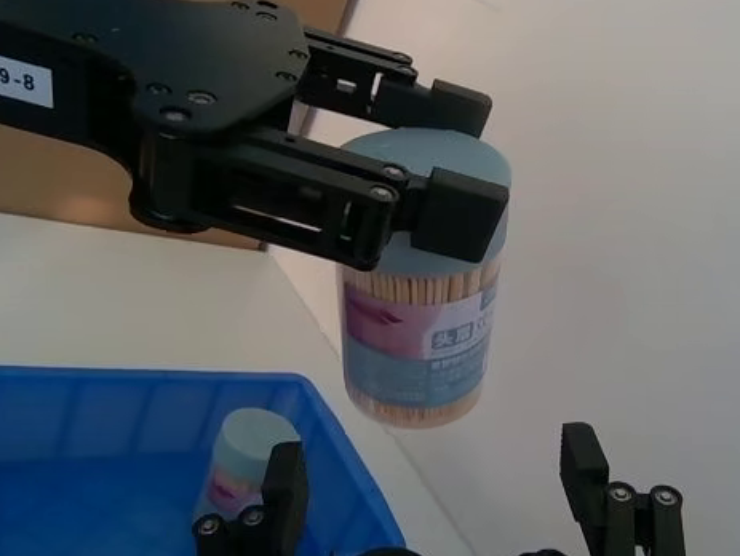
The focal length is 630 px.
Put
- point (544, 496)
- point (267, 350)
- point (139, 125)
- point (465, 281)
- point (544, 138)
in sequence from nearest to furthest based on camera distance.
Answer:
1. point (139, 125)
2. point (465, 281)
3. point (544, 496)
4. point (544, 138)
5. point (267, 350)

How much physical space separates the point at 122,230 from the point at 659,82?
594 mm

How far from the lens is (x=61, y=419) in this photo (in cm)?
41.7

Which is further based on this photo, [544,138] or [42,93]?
[544,138]

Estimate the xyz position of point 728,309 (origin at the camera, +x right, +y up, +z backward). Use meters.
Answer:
(0.211, -0.019, -0.356)

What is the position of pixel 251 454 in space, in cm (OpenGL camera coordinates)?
(-7.0, -10.6, -38.9)

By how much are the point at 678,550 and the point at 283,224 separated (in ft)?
0.353

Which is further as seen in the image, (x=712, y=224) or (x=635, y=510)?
(x=712, y=224)

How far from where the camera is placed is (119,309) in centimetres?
61.5

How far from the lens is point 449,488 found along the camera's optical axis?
21.01 inches

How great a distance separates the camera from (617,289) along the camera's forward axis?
0.418 metres

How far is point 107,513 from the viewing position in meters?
0.411

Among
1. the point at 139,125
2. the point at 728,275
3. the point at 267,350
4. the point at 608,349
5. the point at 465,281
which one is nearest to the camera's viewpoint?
the point at 139,125

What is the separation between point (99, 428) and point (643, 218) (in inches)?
15.30

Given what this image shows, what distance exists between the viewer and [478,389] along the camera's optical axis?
197 millimetres

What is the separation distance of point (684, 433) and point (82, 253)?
1.926 ft

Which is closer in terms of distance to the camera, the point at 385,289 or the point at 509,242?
the point at 385,289

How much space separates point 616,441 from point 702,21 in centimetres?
28.1

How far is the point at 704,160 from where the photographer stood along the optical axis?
37.6 centimetres

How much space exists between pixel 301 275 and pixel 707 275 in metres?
0.500

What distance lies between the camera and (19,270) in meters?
0.609

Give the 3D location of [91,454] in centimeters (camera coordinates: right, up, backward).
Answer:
(-18.7, -11.9, -44.3)

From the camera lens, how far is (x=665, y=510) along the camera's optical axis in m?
0.135
